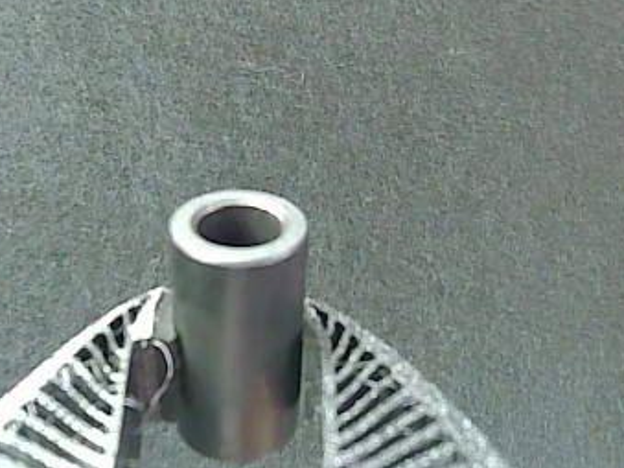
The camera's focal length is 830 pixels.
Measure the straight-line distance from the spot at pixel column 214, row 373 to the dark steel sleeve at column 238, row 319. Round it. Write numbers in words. one centimetre
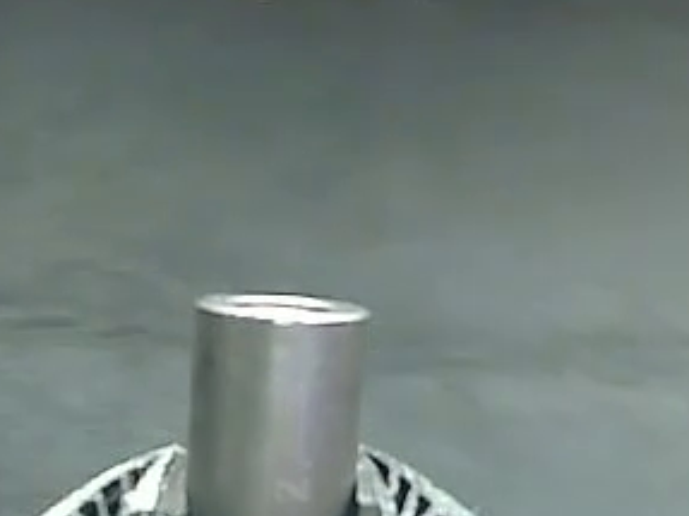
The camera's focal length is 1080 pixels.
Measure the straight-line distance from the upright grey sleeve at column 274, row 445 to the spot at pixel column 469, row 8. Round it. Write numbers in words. thirty centimetres
